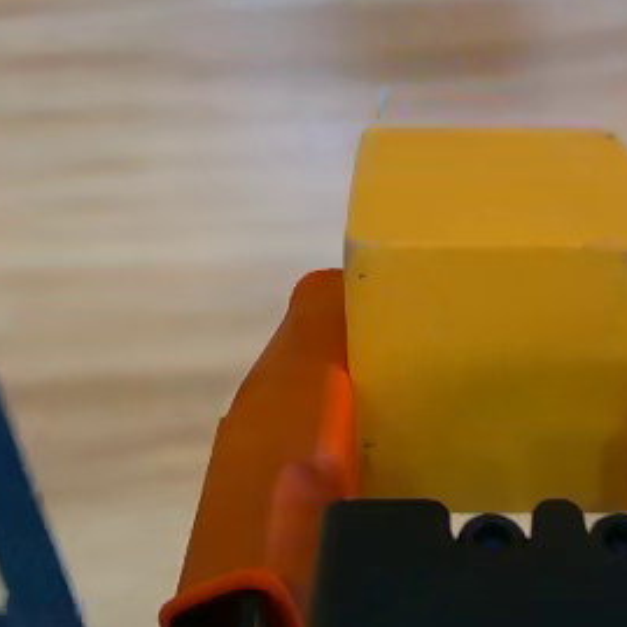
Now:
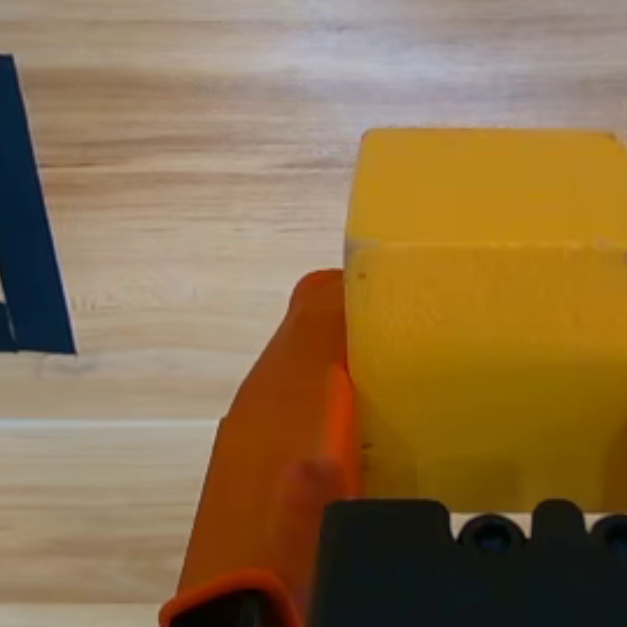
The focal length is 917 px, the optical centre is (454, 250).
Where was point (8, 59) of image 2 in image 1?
out of view
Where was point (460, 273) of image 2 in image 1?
moved
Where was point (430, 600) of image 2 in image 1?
on the gripper
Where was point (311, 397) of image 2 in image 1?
on the gripper
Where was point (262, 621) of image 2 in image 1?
on the gripper
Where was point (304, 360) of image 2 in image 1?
on the gripper
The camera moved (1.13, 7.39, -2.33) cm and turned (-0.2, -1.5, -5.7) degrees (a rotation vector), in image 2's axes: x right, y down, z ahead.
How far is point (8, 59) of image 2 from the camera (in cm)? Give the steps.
Same point in image 1: out of view, so can't triangulate
Estimated depth ≈ 25.9 cm
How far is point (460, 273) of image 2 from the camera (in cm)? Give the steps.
Same point in image 1: it moved, so can't triangulate
Estimated depth ≈ 11.1 cm
